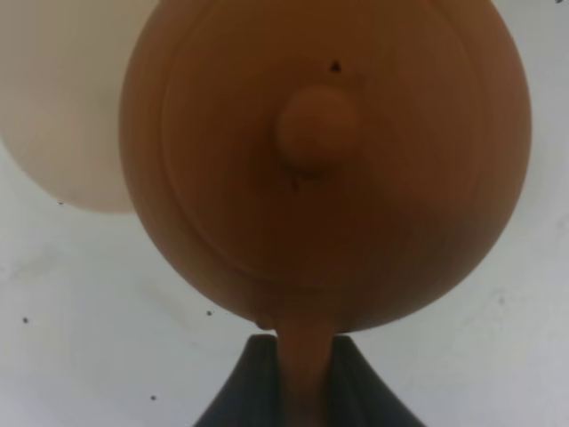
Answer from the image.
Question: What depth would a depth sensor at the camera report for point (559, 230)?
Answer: about 20.7 cm

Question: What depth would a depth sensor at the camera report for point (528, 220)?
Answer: about 20.9 cm

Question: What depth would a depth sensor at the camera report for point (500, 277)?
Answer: about 22.0 cm

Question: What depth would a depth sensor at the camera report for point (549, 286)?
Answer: about 21.5 cm

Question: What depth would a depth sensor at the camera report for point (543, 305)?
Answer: about 21.8 cm

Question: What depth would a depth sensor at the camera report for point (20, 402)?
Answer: about 31.3 cm

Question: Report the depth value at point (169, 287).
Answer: about 26.1 cm

